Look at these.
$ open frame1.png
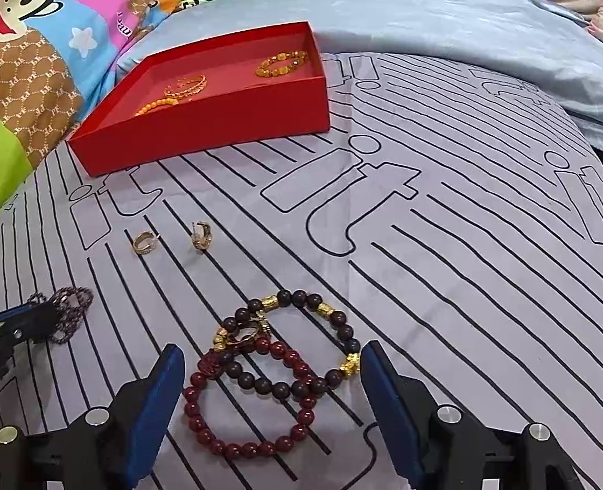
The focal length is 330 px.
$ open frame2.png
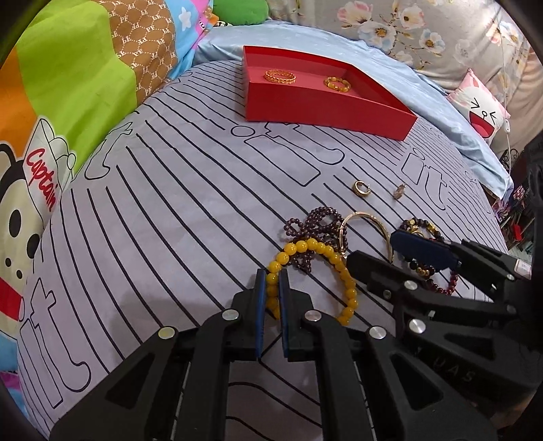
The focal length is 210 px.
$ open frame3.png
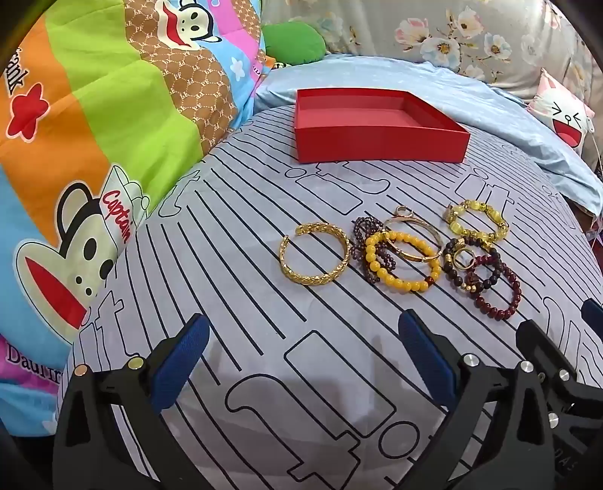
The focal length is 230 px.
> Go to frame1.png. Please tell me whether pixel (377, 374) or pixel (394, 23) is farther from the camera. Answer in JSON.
{"result": "pixel (394, 23)"}
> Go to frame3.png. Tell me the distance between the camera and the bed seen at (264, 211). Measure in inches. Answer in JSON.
{"result_in": 8.9}
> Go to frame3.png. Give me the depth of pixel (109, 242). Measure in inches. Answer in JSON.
{"result_in": 8.4}
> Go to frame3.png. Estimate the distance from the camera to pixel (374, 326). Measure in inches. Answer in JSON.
{"result_in": 5.7}
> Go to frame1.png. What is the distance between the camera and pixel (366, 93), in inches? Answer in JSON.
{"result_in": 12.1}
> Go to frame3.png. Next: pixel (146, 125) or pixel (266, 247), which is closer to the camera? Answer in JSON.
{"result": "pixel (266, 247)"}
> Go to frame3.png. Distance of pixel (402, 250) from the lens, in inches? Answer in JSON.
{"result_in": 6.9}
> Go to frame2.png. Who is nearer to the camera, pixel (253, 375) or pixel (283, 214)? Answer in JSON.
{"result": "pixel (253, 375)"}
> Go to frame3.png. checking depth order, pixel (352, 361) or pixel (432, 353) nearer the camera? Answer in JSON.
{"result": "pixel (432, 353)"}
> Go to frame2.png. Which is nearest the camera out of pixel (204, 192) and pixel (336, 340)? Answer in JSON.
{"result": "pixel (336, 340)"}
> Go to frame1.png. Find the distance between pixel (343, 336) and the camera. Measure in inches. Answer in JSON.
{"result_in": 6.0}
